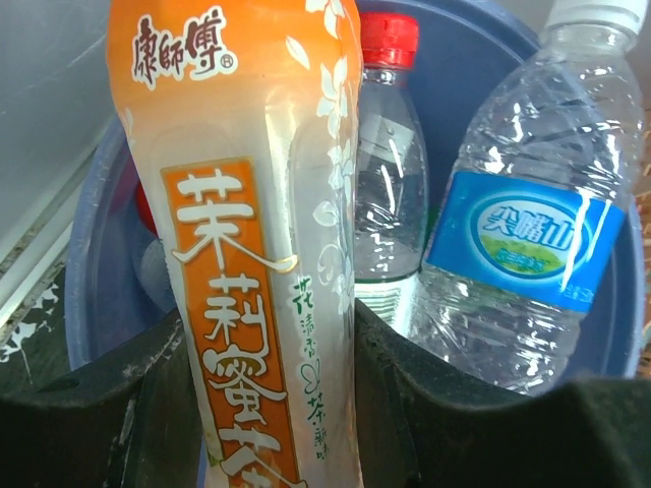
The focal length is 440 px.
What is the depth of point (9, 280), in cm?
37.3
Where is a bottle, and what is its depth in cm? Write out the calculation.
Location: (549, 153)
Edges: (460, 149), (624, 213)
Size in the image = √((624 - 460)² + (213 - 149)²) = 176 px
Real size ≈ 6.0 cm
Distance from the camera = focal length · real size / size in the image = 440 · 6.0 / 176 = 15.0 cm
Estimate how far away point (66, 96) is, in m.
0.272
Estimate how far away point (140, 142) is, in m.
0.082
